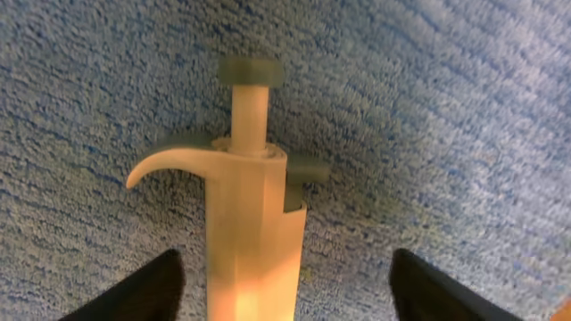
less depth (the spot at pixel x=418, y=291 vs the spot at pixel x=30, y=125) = the spot at pixel x=418, y=291
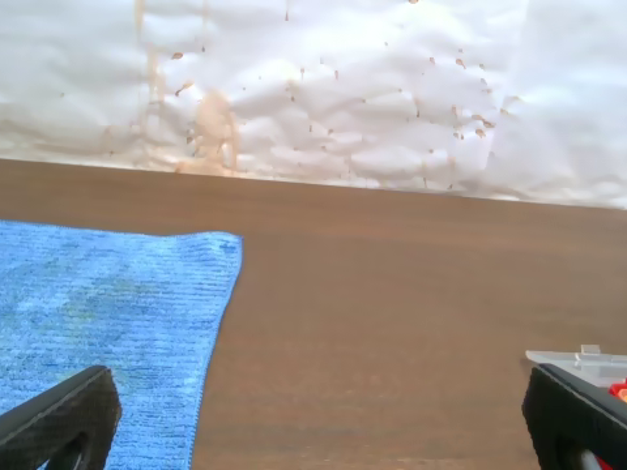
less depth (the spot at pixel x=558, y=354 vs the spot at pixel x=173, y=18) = the spot at pixel x=558, y=354
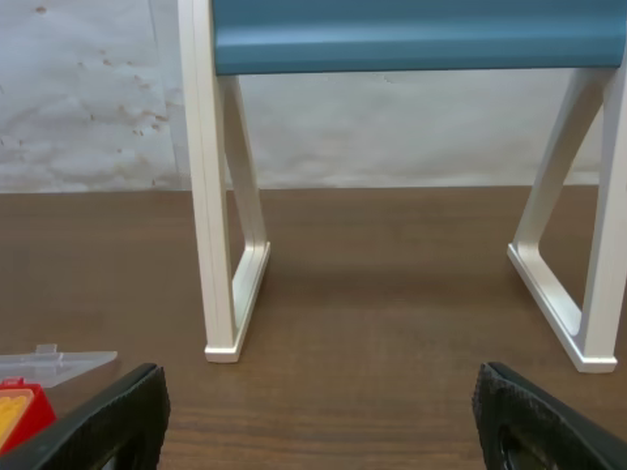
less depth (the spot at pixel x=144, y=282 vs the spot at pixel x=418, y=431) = the spot at pixel x=418, y=431
